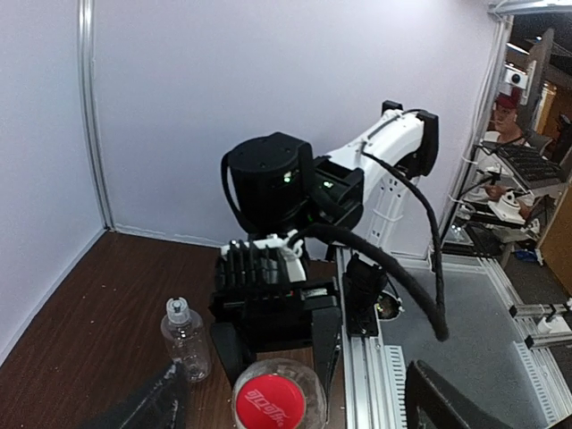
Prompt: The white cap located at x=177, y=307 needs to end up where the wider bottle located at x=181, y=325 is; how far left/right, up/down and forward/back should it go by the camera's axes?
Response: right: 0.1 cm, down: 3.0 cm and forward: 0.8 cm

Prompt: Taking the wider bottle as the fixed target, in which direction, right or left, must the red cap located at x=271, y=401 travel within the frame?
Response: left

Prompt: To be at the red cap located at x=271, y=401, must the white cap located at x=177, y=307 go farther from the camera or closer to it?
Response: closer

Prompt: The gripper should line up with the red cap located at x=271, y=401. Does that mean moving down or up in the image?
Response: down

